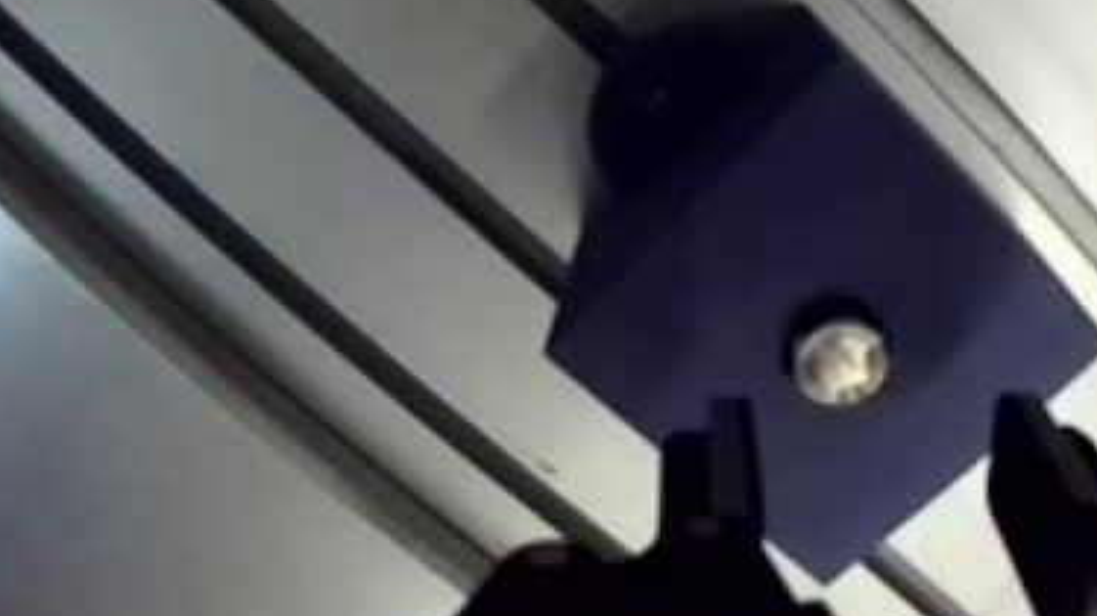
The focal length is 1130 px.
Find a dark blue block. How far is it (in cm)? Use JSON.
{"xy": [790, 200], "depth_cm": 19.0}
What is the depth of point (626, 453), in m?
0.289
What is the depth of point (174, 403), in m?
0.273
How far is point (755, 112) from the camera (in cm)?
20.1
